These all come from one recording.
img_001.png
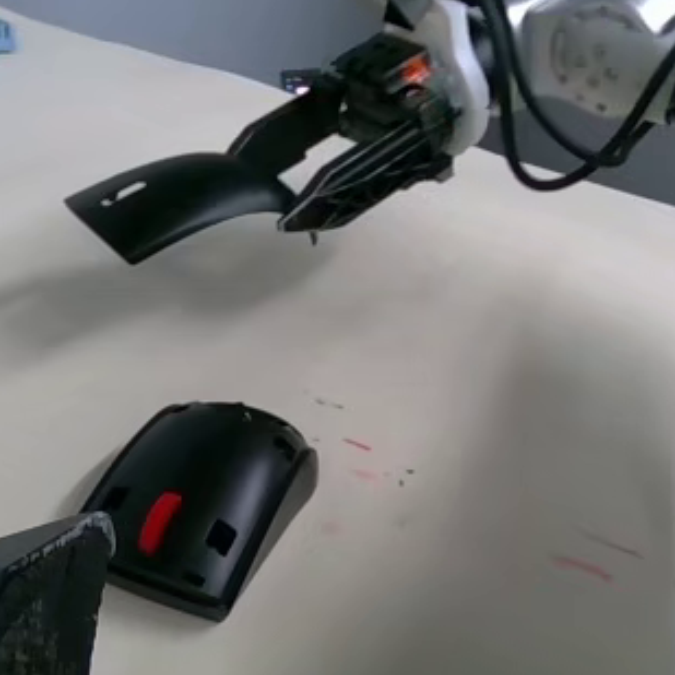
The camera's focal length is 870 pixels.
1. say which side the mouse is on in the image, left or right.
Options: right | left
left
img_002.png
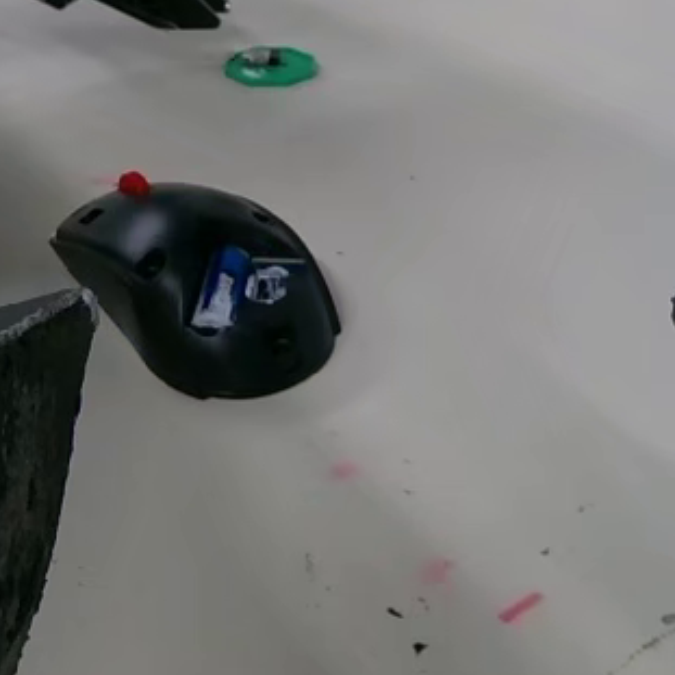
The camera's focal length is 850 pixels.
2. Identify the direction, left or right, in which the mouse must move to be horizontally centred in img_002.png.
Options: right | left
right
